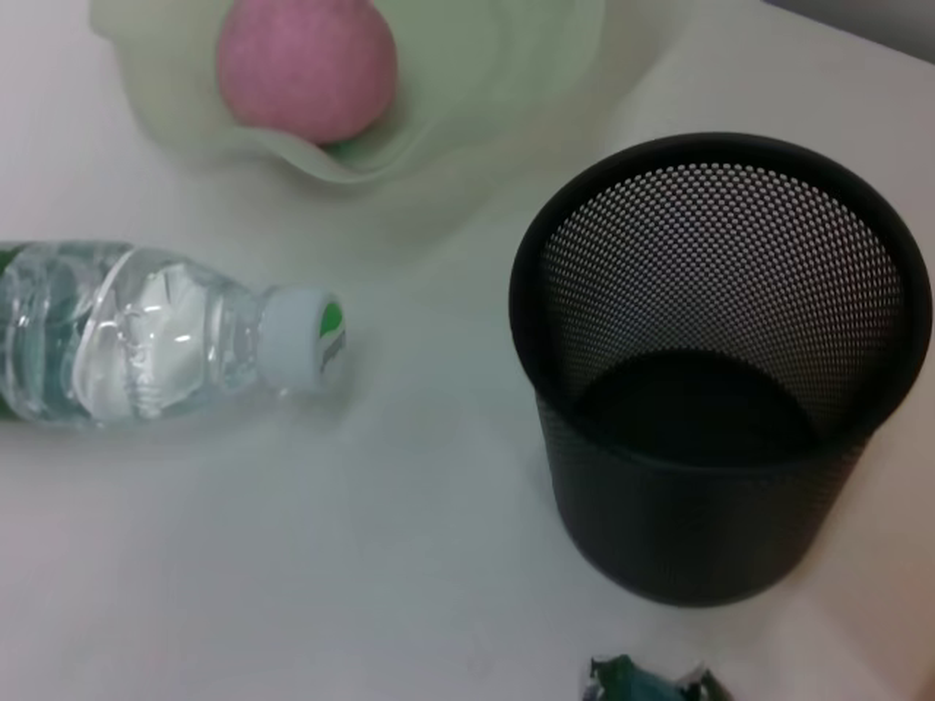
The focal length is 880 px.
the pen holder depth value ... 276 millimeters.
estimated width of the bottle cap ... 27 millimeters.
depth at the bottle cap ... 263 millimeters.
